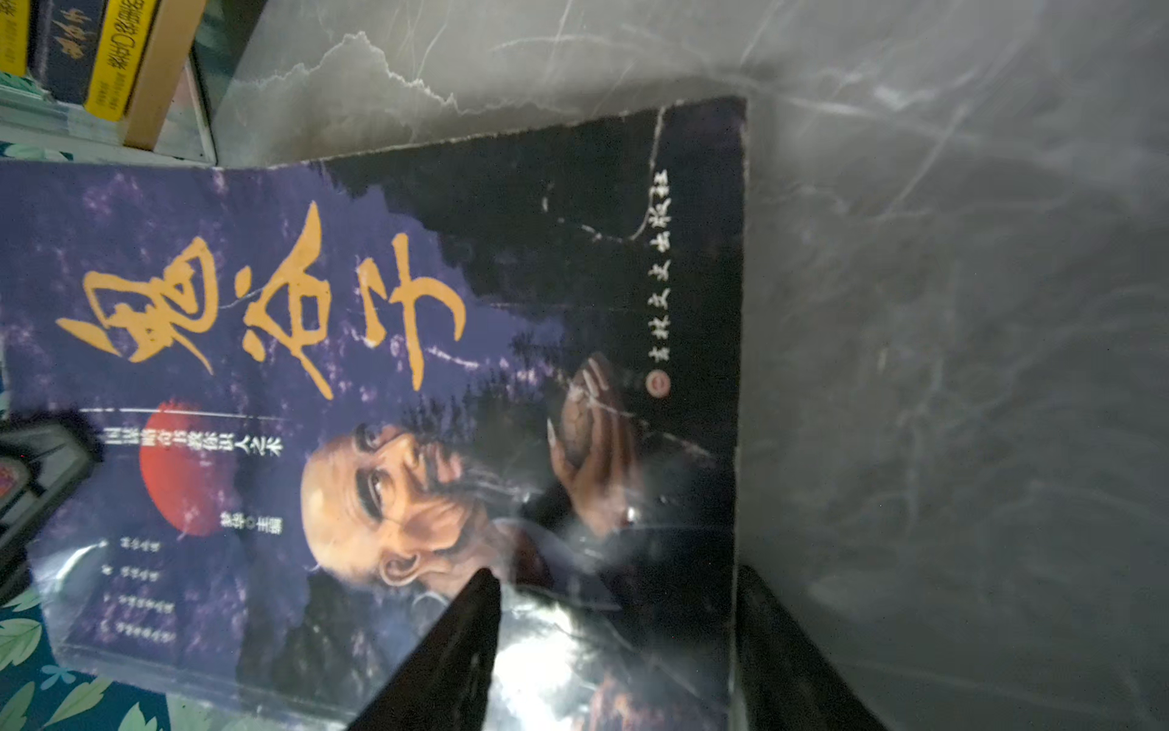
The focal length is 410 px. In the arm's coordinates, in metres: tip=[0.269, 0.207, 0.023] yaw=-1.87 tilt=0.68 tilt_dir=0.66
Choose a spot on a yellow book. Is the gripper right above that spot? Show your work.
Yellow book: pixel (128, 44)
Where the gripper would land: (606, 587)
Error right in the picture ≈ -0.233 m
Error up in the picture ≈ 0.168 m
Picture right, in the arm's axes = (cos(yaw), sin(yaw)) = (cos(-1.87), sin(-1.87)) = (-0.295, -0.956)
Picture up, in the arm's axes = (-sin(yaw), cos(yaw)) = (0.956, -0.295)
Move = error right × picture right + error up × picture up = -0.233 × (-0.295, -0.956) + 0.168 × (0.956, -0.295) = (0.229, 0.173) m
Target = tip + move = (0.269, 0.207) + (0.229, 0.173) = (0.498, 0.380) m
Distance to move = √(0.229² + 0.173²) = 0.287 m
Lined up (within 0.02 m)? 0.287 ≥ 0.02, so no
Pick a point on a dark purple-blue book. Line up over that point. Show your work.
Dark purple-blue book: pixel (396, 363)
Where the gripper would land: (606, 587)
Error right in the picture ≈ -0.055 m
Error up in the picture ≈ 0.047 m
Picture right, in the arm's axes = (cos(yaw), sin(yaw)) = (cos(-1.87), sin(-1.87)) = (-0.295, -0.956)
Picture up, in the arm's axes = (-sin(yaw), cos(yaw)) = (0.956, -0.295)
Move = error right × picture right + error up × picture up = -0.055 × (-0.295, -0.956) + 0.047 × (0.956, -0.295) = (0.061, 0.039) m
Target = tip + move = (0.269, 0.207) + (0.061, 0.039) = (0.330, 0.246) m
Distance to move = √(0.061² + 0.039²) = 0.072 m
Lined up before moving (within 0.02 m)? 0.072 ≥ 0.02, so no
